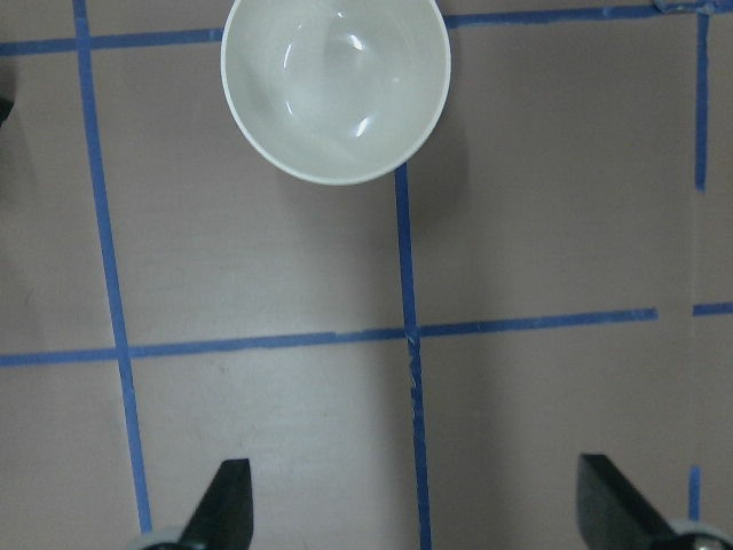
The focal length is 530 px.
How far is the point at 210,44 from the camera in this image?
40.8 centimetres

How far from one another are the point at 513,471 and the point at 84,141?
0.446 m

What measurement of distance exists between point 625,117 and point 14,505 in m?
0.605

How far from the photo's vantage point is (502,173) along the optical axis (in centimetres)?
42.7

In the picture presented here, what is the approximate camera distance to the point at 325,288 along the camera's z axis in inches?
17.17

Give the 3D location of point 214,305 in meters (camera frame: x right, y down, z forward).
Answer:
(-0.127, 0.023, 0.435)

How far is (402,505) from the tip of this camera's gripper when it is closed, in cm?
33.6

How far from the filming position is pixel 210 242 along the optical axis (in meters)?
0.428

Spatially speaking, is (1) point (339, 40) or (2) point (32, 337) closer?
(1) point (339, 40)

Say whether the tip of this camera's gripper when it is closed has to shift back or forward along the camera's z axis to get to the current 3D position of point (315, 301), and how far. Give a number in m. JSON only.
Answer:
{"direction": "forward", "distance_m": 0.277}

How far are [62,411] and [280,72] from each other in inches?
13.03

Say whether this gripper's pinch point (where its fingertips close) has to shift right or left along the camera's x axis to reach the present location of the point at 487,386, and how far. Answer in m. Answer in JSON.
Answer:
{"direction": "right", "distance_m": 0.088}

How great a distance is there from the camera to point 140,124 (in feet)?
1.356

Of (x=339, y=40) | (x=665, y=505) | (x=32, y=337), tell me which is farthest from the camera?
(x=665, y=505)

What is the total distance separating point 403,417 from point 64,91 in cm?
37.5

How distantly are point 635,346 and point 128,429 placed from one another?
0.434m

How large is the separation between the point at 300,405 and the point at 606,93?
13.94 inches

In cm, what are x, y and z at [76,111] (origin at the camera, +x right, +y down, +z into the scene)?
(-22.7, -12.8, 41.0)

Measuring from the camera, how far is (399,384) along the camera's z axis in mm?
449

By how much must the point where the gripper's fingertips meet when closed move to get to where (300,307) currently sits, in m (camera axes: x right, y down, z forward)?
(-0.069, -0.032, 0.277)

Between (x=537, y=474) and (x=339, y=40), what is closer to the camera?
(x=339, y=40)

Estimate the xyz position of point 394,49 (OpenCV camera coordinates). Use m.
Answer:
(0.019, -0.172, 0.402)

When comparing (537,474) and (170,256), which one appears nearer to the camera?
(170,256)

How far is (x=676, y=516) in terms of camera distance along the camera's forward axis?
473mm

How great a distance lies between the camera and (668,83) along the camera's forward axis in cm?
42.0

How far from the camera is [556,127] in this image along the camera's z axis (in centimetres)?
42.2

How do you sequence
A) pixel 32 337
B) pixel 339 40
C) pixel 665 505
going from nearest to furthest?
pixel 339 40
pixel 32 337
pixel 665 505
